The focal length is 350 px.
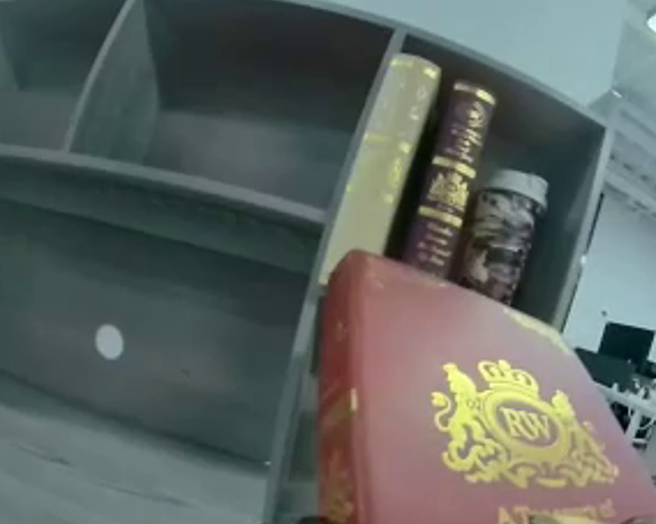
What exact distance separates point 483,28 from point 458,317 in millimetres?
532

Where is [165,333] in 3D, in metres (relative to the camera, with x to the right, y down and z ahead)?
(-0.229, 0.090, 0.486)

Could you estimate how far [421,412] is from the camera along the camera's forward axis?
0.101m

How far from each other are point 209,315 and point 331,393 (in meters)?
0.402

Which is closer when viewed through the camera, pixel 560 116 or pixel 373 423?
pixel 373 423

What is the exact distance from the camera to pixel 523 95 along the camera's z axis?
340 mm

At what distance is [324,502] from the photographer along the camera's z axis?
3.61 inches

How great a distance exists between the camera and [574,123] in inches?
13.23

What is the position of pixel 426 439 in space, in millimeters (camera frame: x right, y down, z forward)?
(28, 54, 94)

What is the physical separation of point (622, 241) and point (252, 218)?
371.3 centimetres

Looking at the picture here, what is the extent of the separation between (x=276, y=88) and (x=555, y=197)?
0.386 metres

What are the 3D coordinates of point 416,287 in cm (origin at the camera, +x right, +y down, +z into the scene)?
(3.7, 1.0, 14.6)

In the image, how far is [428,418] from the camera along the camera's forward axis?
0.100 meters

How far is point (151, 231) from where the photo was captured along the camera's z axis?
473 mm

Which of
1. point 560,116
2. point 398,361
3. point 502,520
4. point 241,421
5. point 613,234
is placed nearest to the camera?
point 502,520

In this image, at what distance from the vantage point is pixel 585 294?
272.2cm

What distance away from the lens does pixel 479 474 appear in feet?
0.285

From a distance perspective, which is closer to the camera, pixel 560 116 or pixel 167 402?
pixel 560 116

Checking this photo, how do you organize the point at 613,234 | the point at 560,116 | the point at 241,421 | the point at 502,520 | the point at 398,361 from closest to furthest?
the point at 502,520 → the point at 398,361 → the point at 560,116 → the point at 241,421 → the point at 613,234

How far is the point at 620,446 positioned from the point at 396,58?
1.137 ft

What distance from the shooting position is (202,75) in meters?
0.485

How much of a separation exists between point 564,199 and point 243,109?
42.2cm

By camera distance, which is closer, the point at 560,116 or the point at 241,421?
the point at 560,116
